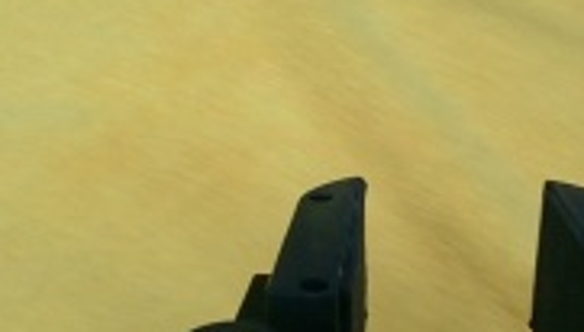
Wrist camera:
How far does the point at 204,211 sit from the cloth at 201,72, in millimeters? A rough figure will do. Use a full sentence. -> From the cloth at 201,72 to the point at 204,211 it is 48 mm.
Determine whether the point at 304,291 is positioned farther from the camera than the cloth at 201,72. Answer yes or no. -> No.
Find the depth of the point at 159,227. Measure in millimeters. A rough figure will do. Use a full sentence. -> Relative to the camera, the point at 159,227 sits at a depth of 171 mm.
distance from camera to the point at 114,285, in millimeters? A rough figure will do. Use a full sentence. -> The range from the camera to the point at 114,285 is 162 mm.
How far away from the viewer does the point at 72,278 sit, in millimeters? A rough figure will do. Use a full sentence. -> The point at 72,278 is at a depth of 164 mm.
Tell me the distance between the camera and the point at 91,37. Measure in millimeters. A rough figure will do. Use a full sentence. -> Seen from the camera, the point at 91,37 lies at a depth of 214 mm.
How far into the scene is the point at 204,211, counting from the camera, in millimeters? A rough figure will do. Use a full sentence. -> The scene depth at the point at 204,211 is 173 mm.
Length of the straight line joining the point at 114,285 and the point at 295,304, in millimeters? A rough figure will do. Use a full sentence. -> The point at 114,285 and the point at 295,304 sit about 96 mm from each other.
